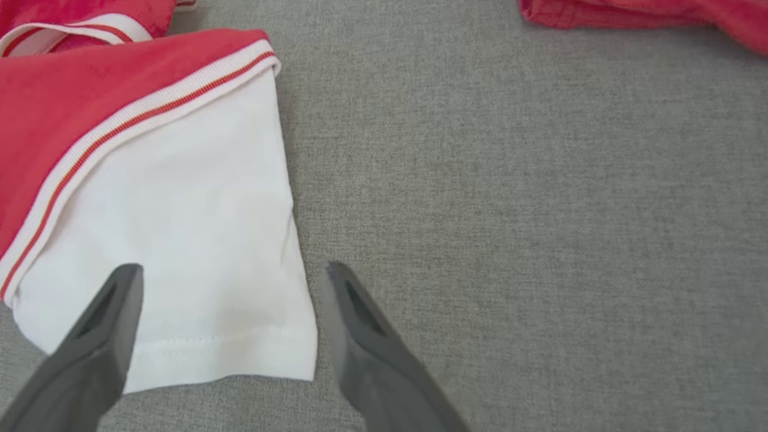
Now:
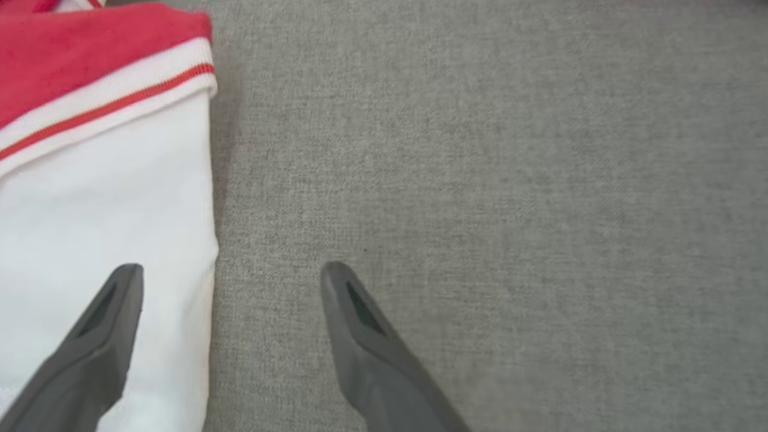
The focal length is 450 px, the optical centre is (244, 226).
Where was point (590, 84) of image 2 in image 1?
[557, 129]
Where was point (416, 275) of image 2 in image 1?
[401, 290]
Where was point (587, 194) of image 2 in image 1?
[549, 224]
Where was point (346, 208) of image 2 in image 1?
[345, 233]
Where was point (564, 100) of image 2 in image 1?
[534, 143]
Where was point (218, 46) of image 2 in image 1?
hidden
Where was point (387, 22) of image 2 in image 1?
[385, 72]
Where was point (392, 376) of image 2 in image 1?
on the gripper
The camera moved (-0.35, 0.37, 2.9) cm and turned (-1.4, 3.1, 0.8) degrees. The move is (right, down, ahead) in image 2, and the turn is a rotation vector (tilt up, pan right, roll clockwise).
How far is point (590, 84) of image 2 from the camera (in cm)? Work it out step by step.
In image 1: (557, 129)
Lens distortion: too large to triangulate
Estimated depth ~ 13.7 cm
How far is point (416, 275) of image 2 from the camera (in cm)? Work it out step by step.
In image 1: (401, 290)
Lens distortion: small
With the camera's turn undone = (401, 290) rotated by (1.4, -3.1, -0.8) degrees = (375, 276)
Disparity in x = 375 - 416 = -41 px
Pixels from centre = 375 - 244 = 131 px
Depth = (focal length * move right - pixels from centre * move ahead) / disparity = (450 * (-0.35) - 131 * 2.9) / (-41) = (-157.5 - 379.9) / (-41) = -537.4 / (-41) = 13.1 cm
